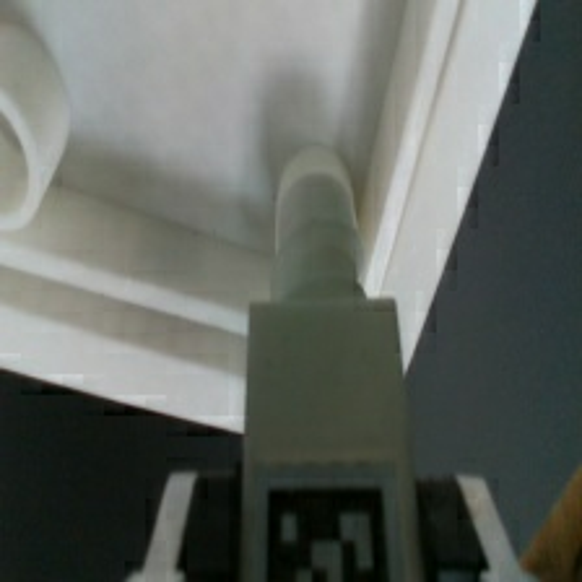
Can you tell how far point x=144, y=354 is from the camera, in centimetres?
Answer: 16.7 cm
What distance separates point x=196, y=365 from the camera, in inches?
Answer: 6.8 in
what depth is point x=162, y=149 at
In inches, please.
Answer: 6.4 in
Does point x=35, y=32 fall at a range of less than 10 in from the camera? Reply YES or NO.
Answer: YES
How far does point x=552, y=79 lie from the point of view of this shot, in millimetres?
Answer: 162 mm
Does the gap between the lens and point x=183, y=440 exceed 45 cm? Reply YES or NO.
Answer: NO
